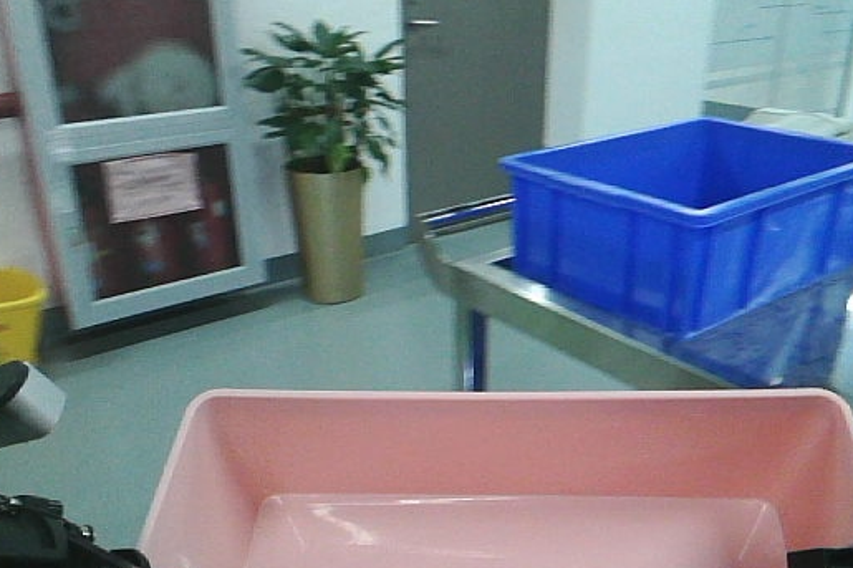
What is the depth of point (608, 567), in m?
0.449
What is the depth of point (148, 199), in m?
2.853
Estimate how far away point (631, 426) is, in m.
0.413
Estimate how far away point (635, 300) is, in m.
1.044
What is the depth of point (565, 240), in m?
1.112
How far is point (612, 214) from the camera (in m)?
1.037
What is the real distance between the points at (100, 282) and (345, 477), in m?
2.680
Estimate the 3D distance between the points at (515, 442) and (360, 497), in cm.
10.7
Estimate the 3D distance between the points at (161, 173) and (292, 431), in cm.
278.7
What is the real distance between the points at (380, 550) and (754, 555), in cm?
20.9
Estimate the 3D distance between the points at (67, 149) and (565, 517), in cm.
266.9
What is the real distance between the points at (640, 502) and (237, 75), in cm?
279.1
